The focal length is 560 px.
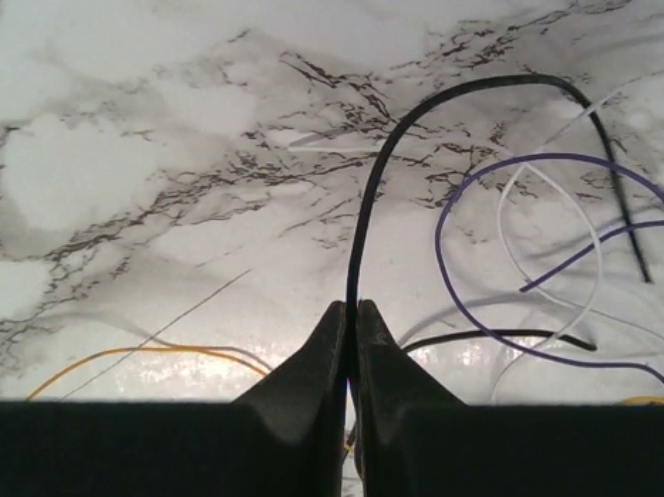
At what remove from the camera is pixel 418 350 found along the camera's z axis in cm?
21.9

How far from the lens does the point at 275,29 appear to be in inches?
7.21

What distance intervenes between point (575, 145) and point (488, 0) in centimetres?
5.5

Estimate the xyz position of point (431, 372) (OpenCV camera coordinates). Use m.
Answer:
(0.040, 0.050, 0.222)

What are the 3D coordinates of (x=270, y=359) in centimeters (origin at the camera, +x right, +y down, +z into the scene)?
(-2.5, 4.5, 23.0)

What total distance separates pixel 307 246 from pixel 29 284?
0.12 meters

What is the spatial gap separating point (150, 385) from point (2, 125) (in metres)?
0.12

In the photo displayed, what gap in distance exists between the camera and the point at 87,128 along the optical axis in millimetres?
204

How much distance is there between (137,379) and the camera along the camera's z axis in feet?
0.79

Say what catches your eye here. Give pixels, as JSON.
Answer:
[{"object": "black wire", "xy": [381, 161]}]

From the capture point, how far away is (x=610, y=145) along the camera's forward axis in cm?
18.1

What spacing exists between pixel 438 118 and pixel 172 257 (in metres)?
0.11

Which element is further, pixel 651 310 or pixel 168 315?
pixel 168 315

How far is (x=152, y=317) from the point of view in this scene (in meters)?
0.23

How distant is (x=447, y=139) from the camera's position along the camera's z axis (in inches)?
7.41

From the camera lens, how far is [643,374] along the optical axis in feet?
0.69

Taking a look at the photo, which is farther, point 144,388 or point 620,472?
point 144,388

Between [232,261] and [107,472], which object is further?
[232,261]
